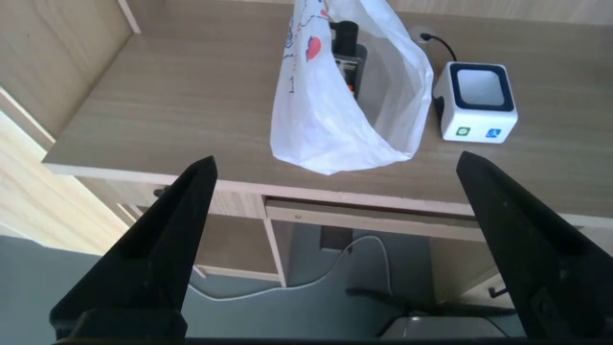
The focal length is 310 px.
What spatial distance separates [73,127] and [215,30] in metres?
0.317

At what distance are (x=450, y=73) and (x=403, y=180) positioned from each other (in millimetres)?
180

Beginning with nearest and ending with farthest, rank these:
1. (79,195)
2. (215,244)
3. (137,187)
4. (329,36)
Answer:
1. (329,36)
2. (137,187)
3. (79,195)
4. (215,244)

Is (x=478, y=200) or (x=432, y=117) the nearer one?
(x=478, y=200)

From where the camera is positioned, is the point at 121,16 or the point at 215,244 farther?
the point at 215,244

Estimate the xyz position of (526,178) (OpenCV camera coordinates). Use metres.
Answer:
(0.315, -0.002, 0.441)

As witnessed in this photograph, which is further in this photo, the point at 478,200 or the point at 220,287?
the point at 220,287

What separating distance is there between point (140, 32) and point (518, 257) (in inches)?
28.42

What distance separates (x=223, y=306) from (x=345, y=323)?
37.8 cm

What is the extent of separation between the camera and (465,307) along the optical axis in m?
0.915

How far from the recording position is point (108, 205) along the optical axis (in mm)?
653

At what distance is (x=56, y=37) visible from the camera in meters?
0.481

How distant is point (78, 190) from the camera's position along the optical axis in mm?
609

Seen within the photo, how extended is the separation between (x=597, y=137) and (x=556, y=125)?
58 millimetres

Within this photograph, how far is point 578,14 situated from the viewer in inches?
24.99

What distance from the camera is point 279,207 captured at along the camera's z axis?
52.1 centimetres

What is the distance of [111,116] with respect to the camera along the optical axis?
0.503 meters

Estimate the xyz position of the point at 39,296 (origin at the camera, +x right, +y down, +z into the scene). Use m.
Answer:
(-0.843, 0.377, 1.039)

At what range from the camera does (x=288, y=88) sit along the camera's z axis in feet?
1.418

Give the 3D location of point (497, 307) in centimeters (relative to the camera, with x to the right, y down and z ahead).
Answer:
(55.0, 35.6, 88.5)

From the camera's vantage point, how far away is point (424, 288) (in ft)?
3.331

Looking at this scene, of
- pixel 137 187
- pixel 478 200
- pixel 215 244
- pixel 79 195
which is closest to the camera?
pixel 478 200

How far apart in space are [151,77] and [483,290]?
873mm
